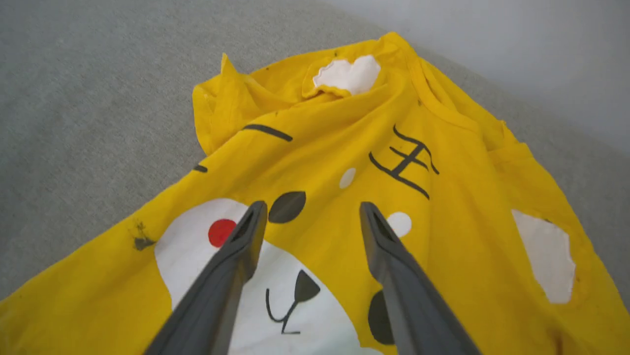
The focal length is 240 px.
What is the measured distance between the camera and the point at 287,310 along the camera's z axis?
0.149m

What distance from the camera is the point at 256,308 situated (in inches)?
5.88

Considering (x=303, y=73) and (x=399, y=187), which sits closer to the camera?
(x=399, y=187)

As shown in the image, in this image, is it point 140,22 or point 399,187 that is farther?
point 140,22

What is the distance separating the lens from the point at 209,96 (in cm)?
19.5

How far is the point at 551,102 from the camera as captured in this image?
0.316 m

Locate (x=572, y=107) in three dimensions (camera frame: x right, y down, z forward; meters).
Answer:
(0.345, -0.090, 0.304)

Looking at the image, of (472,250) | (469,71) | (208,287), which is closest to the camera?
(208,287)

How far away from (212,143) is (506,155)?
238 mm

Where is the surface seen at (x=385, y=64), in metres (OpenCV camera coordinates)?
(0.069, -0.105, 0.229)

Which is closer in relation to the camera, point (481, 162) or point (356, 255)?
point (356, 255)

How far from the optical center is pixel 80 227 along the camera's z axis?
6.93 inches

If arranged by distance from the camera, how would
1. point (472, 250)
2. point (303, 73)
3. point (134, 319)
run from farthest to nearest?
point (303, 73) > point (472, 250) > point (134, 319)

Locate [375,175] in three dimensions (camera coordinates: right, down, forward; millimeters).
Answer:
(48, 0, 187)

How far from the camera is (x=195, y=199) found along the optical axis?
0.163 metres

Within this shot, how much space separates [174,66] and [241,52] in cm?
6.3

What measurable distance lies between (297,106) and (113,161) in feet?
0.501

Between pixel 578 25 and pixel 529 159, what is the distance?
181 millimetres

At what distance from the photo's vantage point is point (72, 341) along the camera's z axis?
0.142m

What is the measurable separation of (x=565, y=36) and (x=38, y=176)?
532 mm

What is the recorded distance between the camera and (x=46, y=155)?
193 mm

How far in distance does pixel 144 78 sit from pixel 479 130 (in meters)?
0.295

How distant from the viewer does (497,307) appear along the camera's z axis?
15.7cm
